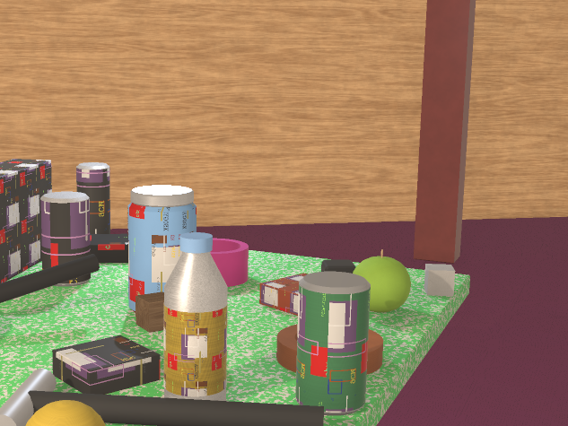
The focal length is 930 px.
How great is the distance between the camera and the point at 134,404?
0.810 meters

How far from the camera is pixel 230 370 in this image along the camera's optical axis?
37.82 inches

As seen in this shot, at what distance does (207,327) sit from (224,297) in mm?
33

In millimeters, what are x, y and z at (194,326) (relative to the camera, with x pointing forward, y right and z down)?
(837, -81, 102)

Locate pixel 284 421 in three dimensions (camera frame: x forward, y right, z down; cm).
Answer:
(80.1, 0.1, 18.0)

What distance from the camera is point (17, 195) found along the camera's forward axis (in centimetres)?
129.4

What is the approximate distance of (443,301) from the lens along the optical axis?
4.057ft

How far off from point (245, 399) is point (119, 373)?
0.125 m

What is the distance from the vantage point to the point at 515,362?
2856 mm

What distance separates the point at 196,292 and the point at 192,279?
13 mm

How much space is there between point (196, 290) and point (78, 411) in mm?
181

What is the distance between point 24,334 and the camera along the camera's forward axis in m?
1.056

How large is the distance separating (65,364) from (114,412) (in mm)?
123

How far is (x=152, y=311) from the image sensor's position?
1071mm

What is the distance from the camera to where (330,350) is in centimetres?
84.0

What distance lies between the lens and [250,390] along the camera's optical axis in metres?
0.909

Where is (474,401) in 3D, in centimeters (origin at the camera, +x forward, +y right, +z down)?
(254.3, 51.6, 51.2)
